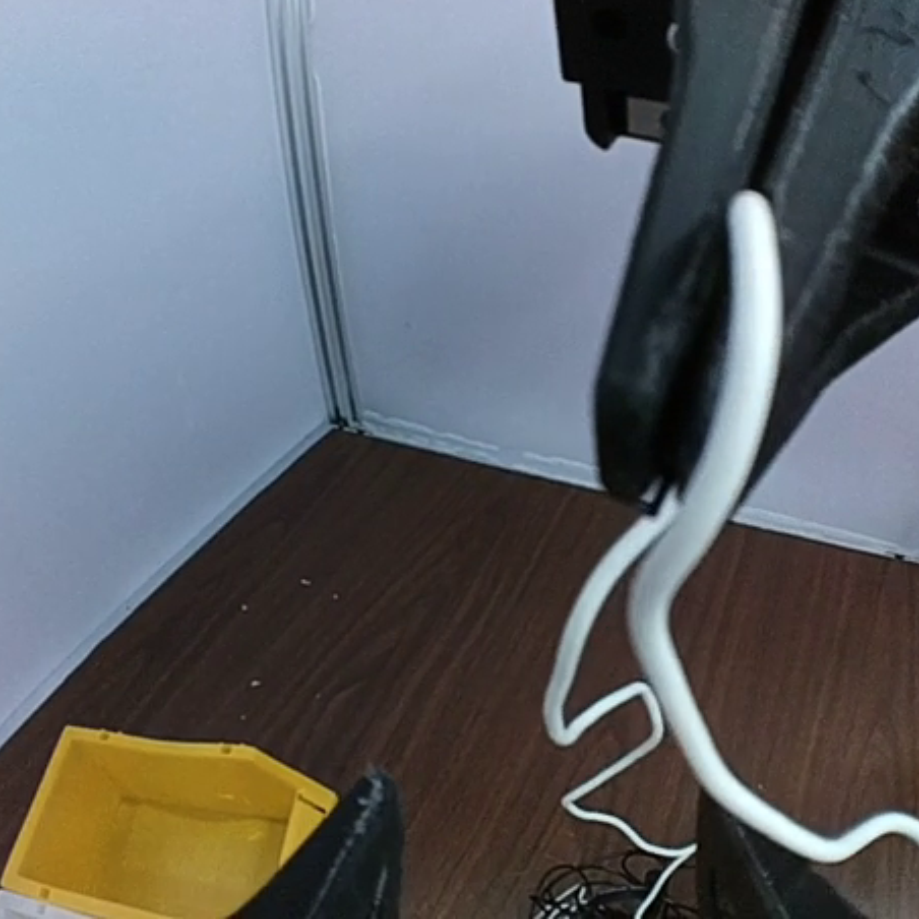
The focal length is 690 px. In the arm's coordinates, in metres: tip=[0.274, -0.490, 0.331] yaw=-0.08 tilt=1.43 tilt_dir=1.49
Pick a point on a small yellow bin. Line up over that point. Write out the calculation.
Small yellow bin: pixel (143, 828)
Where the gripper would land: below the image
Error right in the image ≈ -0.284 m
Error up in the image ≈ 0.118 m
Image right, in the arm's axes = (cos(yaw), sin(yaw)) = (cos(-0.08), sin(-0.08)) = (0.997, -0.080)
Image up, in the arm's axes = (-sin(yaw), cos(yaw)) = (0.080, 0.997)
Move = error right * image right + error up * image up = -0.284 * (0.997, -0.080) + 0.118 * (0.080, 0.997) = (-0.274, 0.140) m
Target = tip + move = (0.274, -0.490) + (-0.274, 0.140) = (0.000, -0.350) m
Length of the move = sqrt((-0.274)^2 + 0.140^2) = 0.308 m
Lined up to begin with (within 0.02 m)? 0.308 >= 0.02, so no
